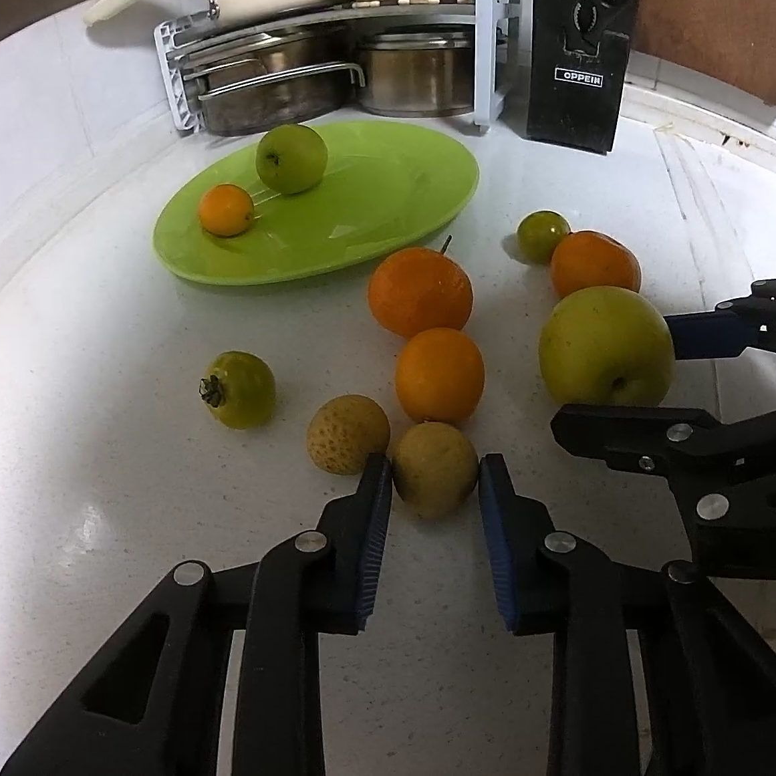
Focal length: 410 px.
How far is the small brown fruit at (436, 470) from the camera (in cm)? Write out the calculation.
Physical span: about 2.9 cm
Edges: (430, 422), (442, 517)
Span in pixels = sqrt((442 - 430)^2 + (517 - 422)^2) = 96 px
Depth = focal length * physical span / span in pixels = 410 * 2.9 / 96 = 12.4 cm
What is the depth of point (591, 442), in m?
0.120
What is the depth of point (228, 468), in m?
0.139
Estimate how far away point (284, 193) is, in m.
0.250
